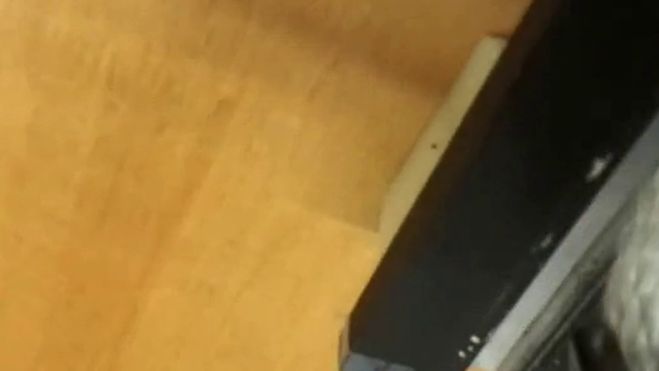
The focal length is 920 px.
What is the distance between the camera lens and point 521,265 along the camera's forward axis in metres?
0.18

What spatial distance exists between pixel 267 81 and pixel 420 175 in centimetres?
4.3

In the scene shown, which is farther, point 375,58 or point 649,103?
point 375,58

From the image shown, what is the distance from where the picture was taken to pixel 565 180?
0.17 m

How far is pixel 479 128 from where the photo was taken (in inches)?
6.47

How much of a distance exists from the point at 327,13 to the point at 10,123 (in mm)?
83

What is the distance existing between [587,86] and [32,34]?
0.428ft

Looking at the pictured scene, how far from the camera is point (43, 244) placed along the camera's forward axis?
0.26m

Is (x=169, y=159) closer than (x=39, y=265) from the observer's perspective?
Yes

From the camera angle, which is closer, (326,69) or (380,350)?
(380,350)

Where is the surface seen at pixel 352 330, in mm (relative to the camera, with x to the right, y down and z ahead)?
(5, 31, 201)

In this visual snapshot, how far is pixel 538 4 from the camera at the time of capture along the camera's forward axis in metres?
0.15

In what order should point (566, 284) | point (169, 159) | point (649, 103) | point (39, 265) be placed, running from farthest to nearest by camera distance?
point (39, 265), point (169, 159), point (566, 284), point (649, 103)

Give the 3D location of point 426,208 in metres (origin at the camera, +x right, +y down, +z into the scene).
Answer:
(0.019, 0.004, 0.179)

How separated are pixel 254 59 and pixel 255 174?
33 millimetres

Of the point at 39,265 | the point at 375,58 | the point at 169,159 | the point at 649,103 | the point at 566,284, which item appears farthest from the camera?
the point at 39,265

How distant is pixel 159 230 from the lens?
0.26 metres

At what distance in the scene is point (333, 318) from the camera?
0.907 ft

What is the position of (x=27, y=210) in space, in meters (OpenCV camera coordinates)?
(-0.078, 0.007, 0.257)

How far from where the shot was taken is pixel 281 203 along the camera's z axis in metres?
0.25

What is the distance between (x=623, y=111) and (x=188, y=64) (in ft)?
0.36

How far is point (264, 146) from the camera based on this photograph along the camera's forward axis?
0.24 m

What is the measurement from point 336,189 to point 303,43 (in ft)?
0.14
